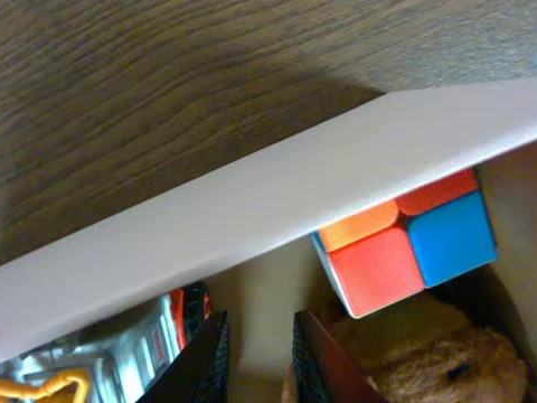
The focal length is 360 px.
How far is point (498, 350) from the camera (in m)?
0.109
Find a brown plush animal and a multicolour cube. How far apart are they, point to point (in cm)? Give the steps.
Brown plush animal: at (431, 358), depth ≈ 11.0 cm
Multicolour cube: at (415, 241), depth ≈ 10.6 cm
Offset across the image ≈ 3.7 cm
Depth offset = 11.0 − 10.6 = 0.4 cm
Straight-line distance = √(offset across the image² + depth offset²) = √(3.7² + 0.4²) = 3.7 cm
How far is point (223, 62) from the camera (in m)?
0.143
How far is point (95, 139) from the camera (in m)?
0.147
